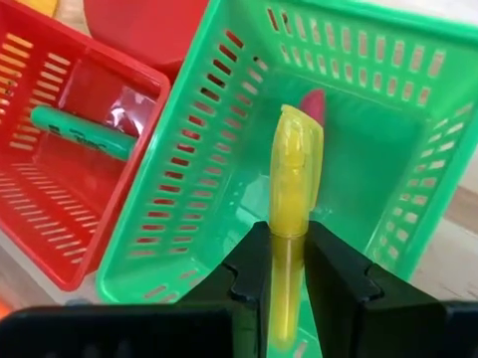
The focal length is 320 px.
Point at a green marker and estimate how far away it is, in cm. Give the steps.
Pixel: (75, 128)
Opposite edges: (77, 142), (86, 120)
Span in the image = √((86 - 77)² + (142 - 120)²) = 24 px
Physical span ≈ 1.6 cm
Depth = focal length · physical span / span in the image = 320 · 1.6 / 24 = 21.3 cm
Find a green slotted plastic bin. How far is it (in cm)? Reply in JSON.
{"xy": [410, 71], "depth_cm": 12.6}
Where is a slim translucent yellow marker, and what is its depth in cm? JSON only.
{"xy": [298, 142], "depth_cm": 9.2}
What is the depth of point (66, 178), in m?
0.233
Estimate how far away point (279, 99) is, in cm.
18.0
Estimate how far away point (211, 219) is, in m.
0.188
